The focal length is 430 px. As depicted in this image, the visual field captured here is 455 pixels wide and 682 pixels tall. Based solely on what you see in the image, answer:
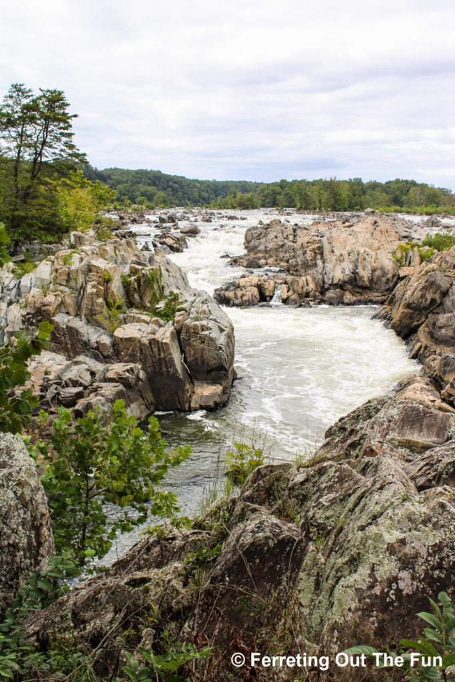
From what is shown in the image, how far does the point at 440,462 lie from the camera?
3.90 meters

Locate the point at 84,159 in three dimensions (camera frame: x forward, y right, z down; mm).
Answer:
(33125, -10891, -13869)

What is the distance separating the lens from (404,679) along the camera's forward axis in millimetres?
2227

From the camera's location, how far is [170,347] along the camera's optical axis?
47.4ft

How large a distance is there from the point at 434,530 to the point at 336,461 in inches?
92.5

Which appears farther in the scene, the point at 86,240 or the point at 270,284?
the point at 270,284

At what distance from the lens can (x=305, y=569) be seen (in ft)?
10.7

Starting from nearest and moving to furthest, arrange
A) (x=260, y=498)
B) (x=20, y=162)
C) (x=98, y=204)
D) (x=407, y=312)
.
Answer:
(x=260, y=498)
(x=407, y=312)
(x=20, y=162)
(x=98, y=204)

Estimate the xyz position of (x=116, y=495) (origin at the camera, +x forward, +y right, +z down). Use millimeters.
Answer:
(4445, -1141, 1588)

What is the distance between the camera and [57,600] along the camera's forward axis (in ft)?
12.3

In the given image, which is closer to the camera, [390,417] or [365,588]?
[365,588]

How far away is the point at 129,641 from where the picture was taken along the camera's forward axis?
325 centimetres

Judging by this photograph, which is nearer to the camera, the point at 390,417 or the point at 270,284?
the point at 390,417

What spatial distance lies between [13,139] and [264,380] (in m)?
24.2

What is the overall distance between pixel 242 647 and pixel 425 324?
2103 cm

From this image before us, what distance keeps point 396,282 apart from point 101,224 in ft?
74.1

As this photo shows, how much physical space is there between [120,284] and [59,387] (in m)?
6.15

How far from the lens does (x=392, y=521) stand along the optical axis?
286 cm

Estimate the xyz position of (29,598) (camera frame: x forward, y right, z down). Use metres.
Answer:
(3.46, -1.58, 2.06)

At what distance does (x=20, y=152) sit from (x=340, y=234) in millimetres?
25633

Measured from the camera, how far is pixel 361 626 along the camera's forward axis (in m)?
2.56

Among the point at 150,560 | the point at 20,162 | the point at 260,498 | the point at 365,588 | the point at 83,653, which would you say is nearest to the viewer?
the point at 365,588

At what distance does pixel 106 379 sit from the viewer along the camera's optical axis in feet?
43.8
